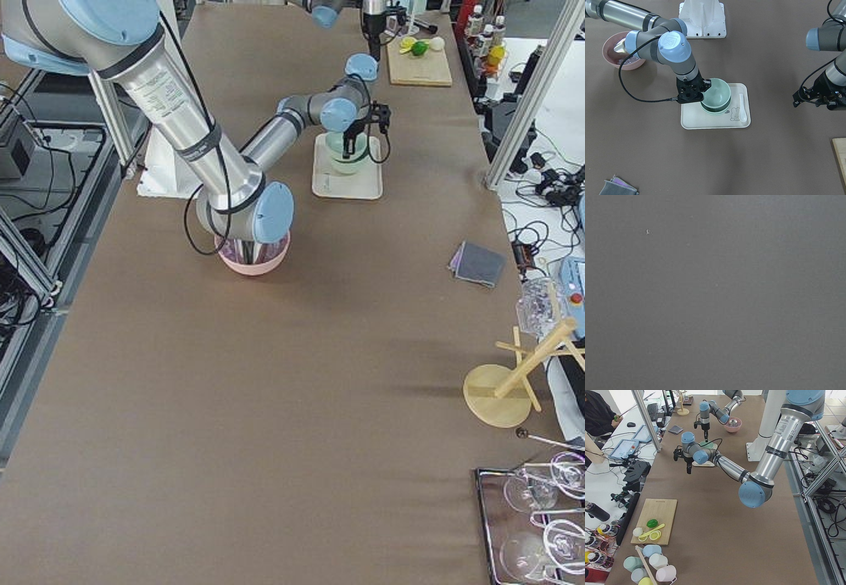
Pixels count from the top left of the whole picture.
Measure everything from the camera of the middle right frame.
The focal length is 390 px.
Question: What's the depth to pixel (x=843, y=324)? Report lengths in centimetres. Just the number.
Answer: 34.9

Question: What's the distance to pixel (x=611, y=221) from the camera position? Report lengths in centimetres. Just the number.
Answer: 31.2

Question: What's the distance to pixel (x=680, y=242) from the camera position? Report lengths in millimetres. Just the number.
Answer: 324

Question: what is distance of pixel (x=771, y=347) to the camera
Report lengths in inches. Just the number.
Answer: 13.0

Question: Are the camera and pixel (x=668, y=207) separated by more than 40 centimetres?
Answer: no

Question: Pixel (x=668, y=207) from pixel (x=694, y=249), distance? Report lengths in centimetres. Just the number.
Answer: 4.2

